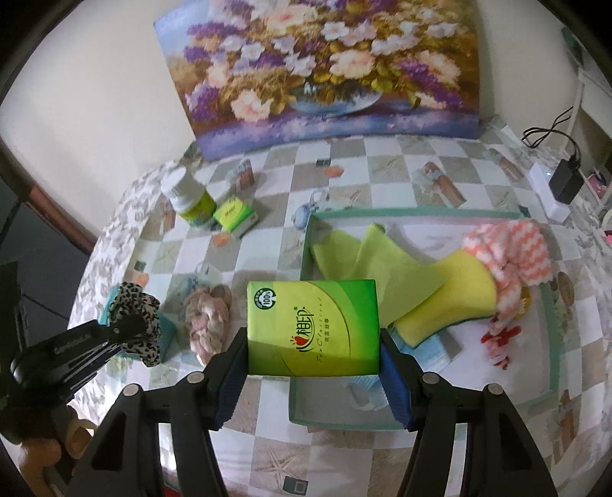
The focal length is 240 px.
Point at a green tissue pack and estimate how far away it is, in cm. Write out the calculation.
Pixel: (306, 328)
Opposite edges: (247, 329), (379, 327)
Size in the image = √((379 - 247)² + (329 - 327)²) = 132 px
Actual size ≈ 6.2 cm
Distance = focal length × actual size / size in the image = 240 × 6.2 / 132 = 11.3 cm
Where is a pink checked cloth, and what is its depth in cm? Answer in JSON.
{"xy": [508, 239], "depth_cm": 19.2}
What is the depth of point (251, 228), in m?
0.334
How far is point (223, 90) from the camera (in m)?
0.333
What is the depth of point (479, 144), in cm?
31.9
